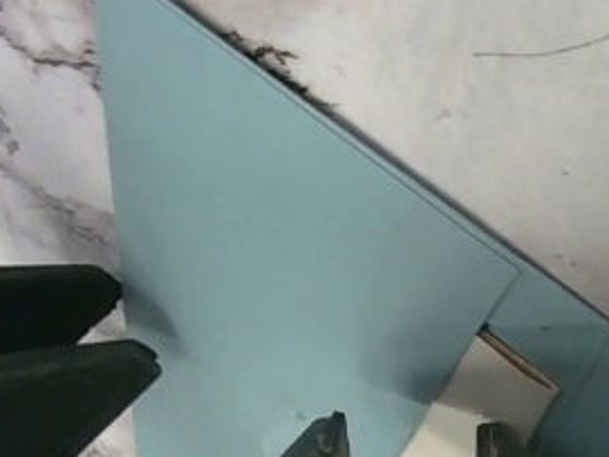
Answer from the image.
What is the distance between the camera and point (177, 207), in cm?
~19.0 cm
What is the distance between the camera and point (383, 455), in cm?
~17.4 cm
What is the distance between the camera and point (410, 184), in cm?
~13.3 cm
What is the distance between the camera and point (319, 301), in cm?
~16.7 cm
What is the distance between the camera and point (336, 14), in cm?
~12.9 cm
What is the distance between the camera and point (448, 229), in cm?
~13.1 cm
